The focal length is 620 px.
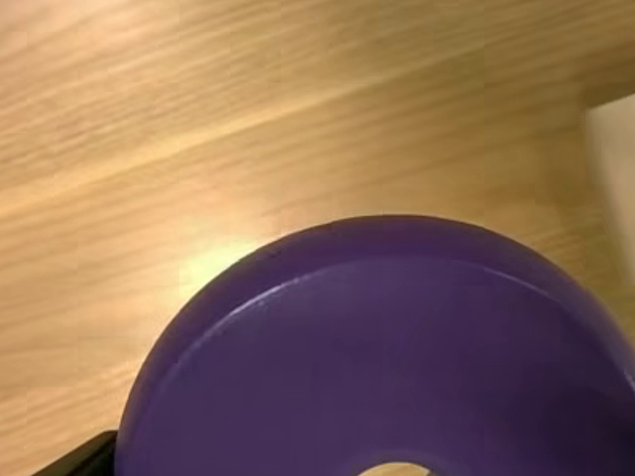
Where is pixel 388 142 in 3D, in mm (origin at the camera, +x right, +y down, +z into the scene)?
(31, -41, 268)

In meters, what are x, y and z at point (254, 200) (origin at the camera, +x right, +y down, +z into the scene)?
(-0.027, -0.016, 0.277)

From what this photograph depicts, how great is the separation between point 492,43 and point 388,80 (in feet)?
0.154

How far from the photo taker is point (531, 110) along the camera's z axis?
10.31 inches

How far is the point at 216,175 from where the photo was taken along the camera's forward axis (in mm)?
276

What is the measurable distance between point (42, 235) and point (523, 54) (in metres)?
0.222

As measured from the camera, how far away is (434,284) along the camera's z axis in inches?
2.86

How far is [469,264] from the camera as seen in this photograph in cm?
7.2

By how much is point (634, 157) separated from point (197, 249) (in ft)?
0.625

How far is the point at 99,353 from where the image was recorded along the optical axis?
0.965ft

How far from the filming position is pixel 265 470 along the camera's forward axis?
3.03 inches

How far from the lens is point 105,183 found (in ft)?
0.916

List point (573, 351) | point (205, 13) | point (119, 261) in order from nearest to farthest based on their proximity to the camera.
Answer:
point (573, 351) < point (205, 13) < point (119, 261)

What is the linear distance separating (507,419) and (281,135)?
210 millimetres

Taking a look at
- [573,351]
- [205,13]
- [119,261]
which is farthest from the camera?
[119,261]

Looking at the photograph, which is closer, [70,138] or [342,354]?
[342,354]

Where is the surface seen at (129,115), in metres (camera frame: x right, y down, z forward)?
(-0.078, -0.052, 0.273)

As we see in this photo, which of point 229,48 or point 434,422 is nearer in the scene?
point 434,422

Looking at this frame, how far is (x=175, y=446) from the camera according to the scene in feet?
0.254

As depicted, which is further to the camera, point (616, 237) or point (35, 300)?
point (35, 300)

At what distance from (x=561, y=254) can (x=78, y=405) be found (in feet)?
0.766

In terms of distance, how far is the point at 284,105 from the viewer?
0.880 feet
